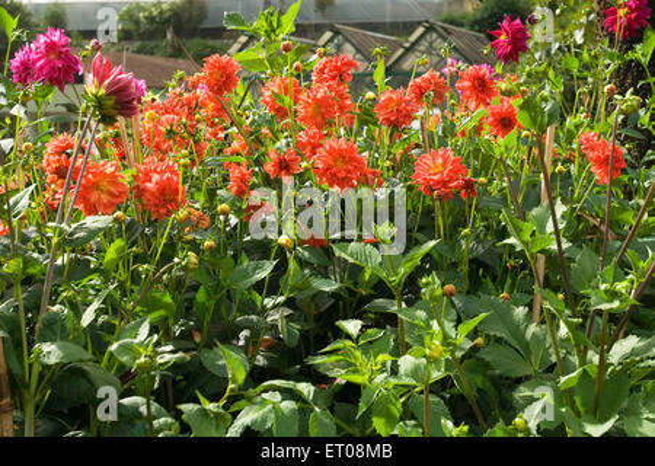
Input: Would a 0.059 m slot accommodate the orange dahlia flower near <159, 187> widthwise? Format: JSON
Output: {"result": false}
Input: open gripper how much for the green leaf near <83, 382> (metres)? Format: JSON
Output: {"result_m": 0.06}
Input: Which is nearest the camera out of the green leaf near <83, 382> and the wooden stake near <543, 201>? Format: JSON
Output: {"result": "green leaf"}
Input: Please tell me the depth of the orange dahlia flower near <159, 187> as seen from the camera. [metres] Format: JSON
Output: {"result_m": 1.77}
